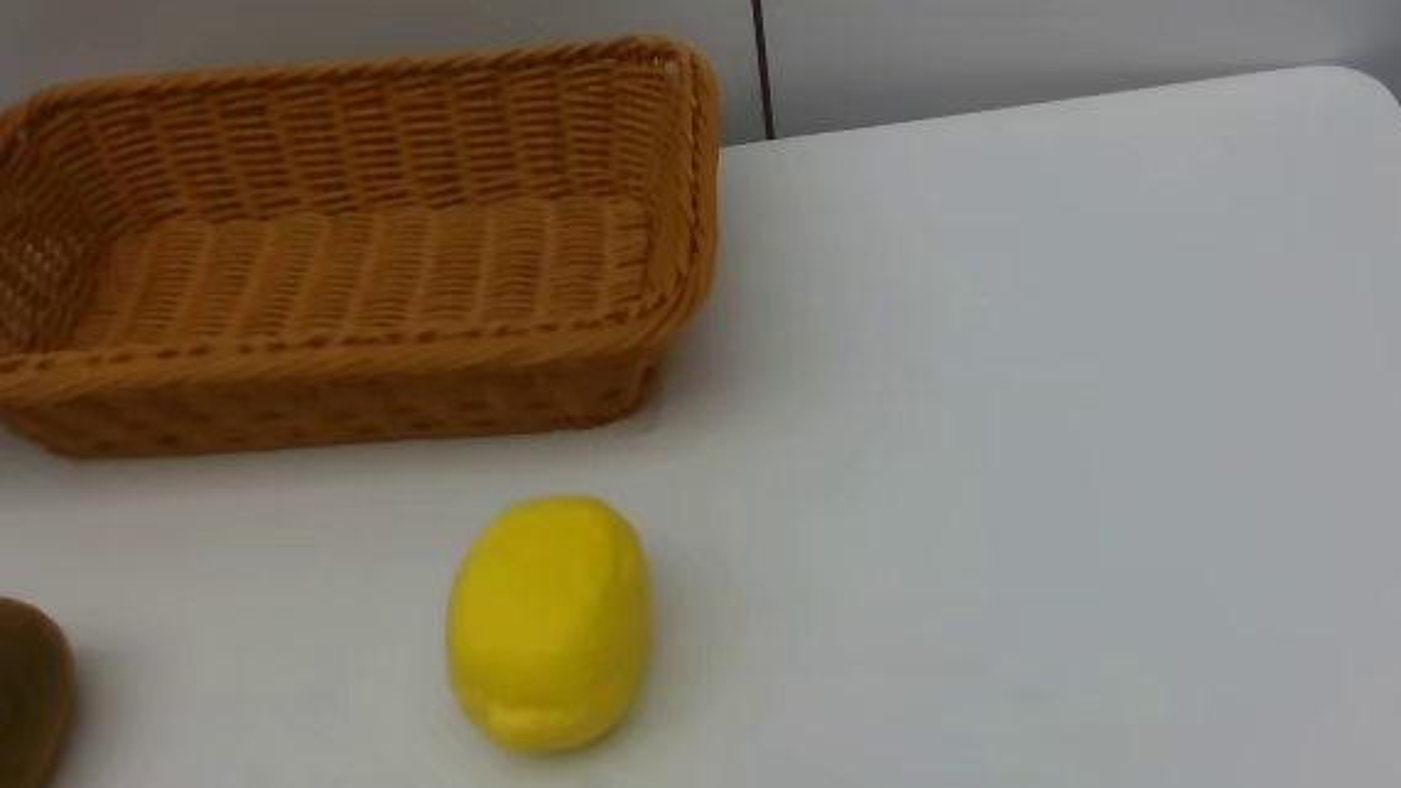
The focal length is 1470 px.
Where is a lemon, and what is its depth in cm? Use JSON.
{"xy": [548, 622], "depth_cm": 41.9}
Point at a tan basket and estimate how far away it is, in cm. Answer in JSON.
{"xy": [344, 231], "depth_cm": 65.2}
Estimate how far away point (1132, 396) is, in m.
0.544
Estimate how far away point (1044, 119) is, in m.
0.670
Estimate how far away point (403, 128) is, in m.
0.633
